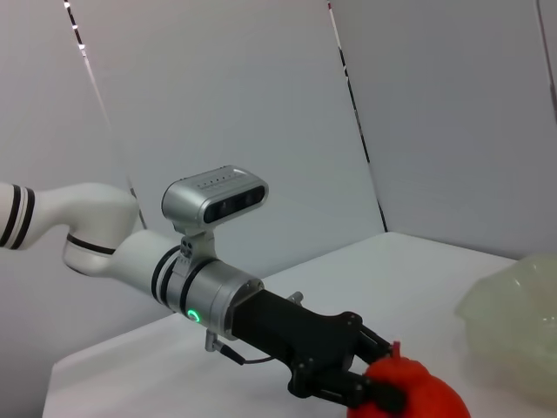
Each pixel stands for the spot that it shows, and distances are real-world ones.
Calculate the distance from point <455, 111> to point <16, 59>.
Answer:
62.3cm.
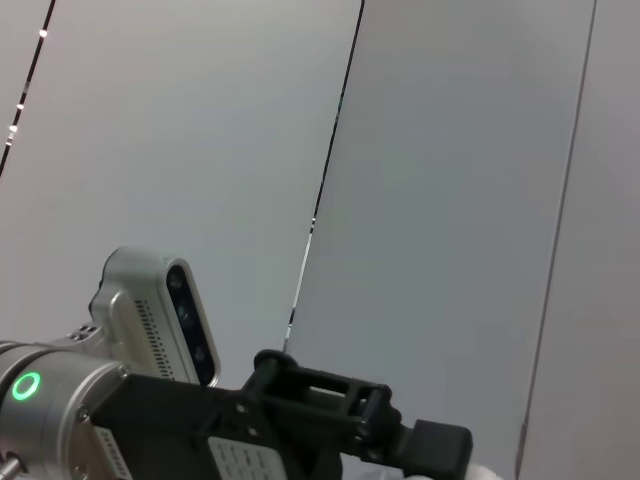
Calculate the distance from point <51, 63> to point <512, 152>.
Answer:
53.5cm.
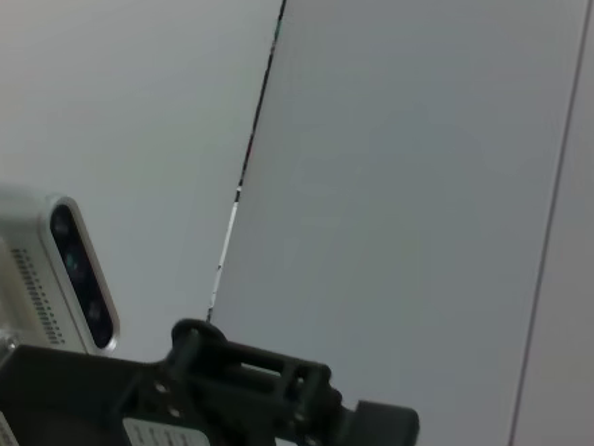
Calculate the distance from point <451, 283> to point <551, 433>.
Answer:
14.0cm.
